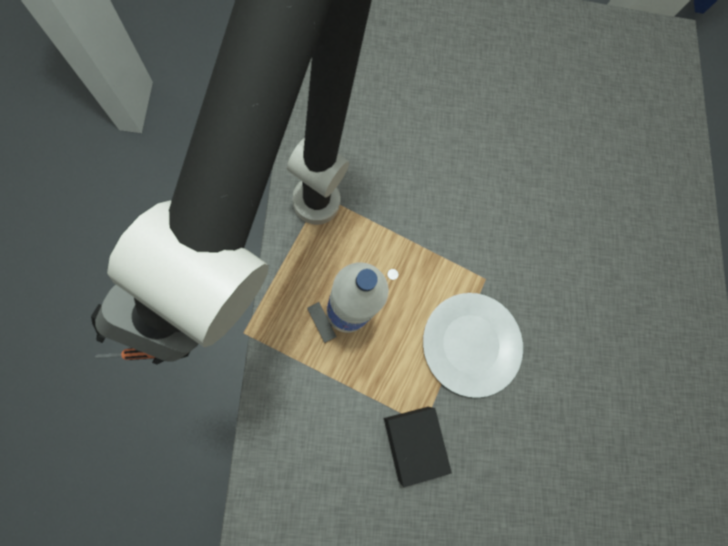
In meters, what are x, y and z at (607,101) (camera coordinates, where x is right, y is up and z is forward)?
(0.612, 0.431, 1.130)

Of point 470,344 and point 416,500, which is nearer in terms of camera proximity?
point 416,500

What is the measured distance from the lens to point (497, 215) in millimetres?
1021

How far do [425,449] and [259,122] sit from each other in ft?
2.323

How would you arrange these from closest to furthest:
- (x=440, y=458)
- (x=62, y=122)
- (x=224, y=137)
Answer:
(x=224, y=137) → (x=440, y=458) → (x=62, y=122)

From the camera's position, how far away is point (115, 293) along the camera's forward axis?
0.421m

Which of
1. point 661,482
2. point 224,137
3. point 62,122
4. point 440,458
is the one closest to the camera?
point 224,137

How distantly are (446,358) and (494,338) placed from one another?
115 mm

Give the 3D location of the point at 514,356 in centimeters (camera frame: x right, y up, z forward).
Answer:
(31.3, -17.3, 93.4)

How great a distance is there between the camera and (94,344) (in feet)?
5.422

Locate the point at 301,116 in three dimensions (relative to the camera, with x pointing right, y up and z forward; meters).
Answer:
(-0.141, 0.353, 1.016)

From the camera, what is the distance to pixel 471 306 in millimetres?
950

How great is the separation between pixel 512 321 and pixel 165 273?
2.605 ft

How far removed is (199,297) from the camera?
0.298 metres

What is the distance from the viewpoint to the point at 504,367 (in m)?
0.928

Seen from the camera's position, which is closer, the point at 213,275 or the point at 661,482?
the point at 213,275

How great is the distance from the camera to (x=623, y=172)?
108.8 centimetres

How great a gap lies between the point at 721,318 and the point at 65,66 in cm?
243.7

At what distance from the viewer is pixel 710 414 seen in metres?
0.974

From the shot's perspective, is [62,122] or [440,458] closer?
[440,458]

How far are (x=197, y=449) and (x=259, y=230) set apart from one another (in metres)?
0.853

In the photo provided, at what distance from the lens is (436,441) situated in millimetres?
836

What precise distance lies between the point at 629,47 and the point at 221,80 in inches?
50.20
